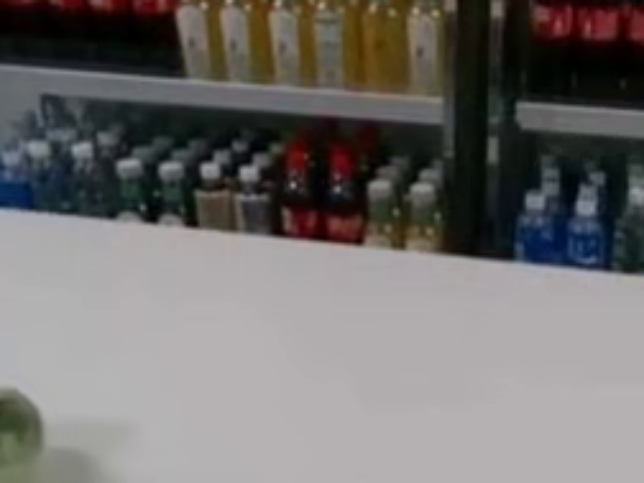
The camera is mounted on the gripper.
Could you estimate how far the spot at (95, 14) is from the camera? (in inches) 57.5
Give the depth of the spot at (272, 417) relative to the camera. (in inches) 17.7
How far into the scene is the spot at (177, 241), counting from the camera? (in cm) 65.6
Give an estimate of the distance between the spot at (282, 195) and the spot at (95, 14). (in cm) 38.9
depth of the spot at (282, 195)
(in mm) 1494
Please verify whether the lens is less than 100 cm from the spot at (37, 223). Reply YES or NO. YES
